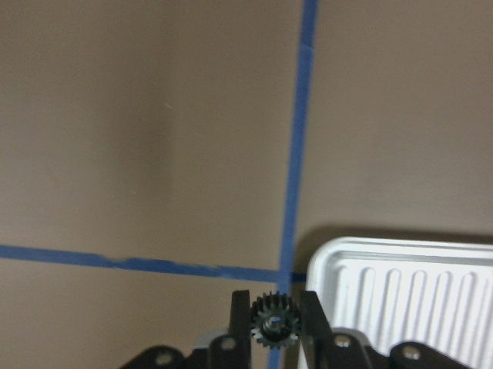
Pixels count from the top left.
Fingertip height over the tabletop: 113 mm
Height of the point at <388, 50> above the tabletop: 0 mm
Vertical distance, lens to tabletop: 260 mm
